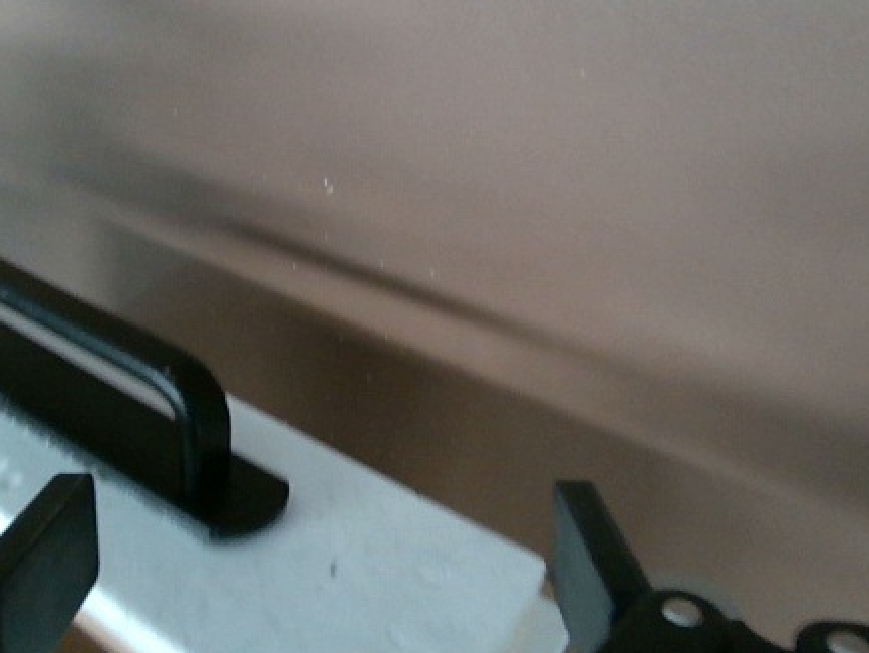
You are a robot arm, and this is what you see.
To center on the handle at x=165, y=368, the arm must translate left.
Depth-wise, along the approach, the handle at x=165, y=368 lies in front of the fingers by 3.5 centimetres.
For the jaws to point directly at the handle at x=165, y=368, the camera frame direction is up.
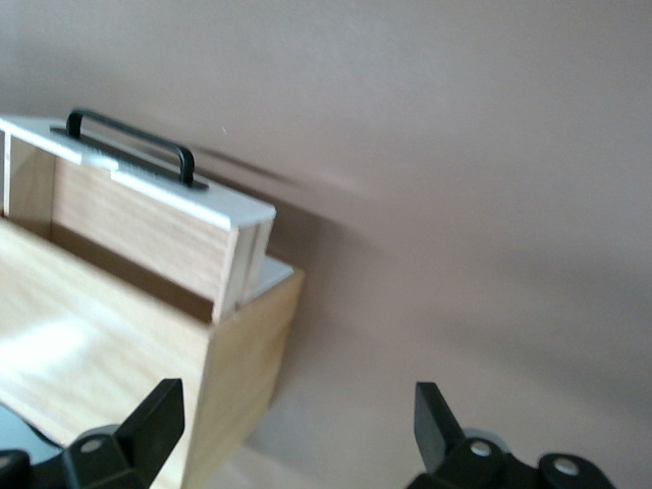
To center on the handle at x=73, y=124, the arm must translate left.
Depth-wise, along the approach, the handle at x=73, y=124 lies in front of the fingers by 28.2 centimetres.
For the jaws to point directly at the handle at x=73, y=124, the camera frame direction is up.
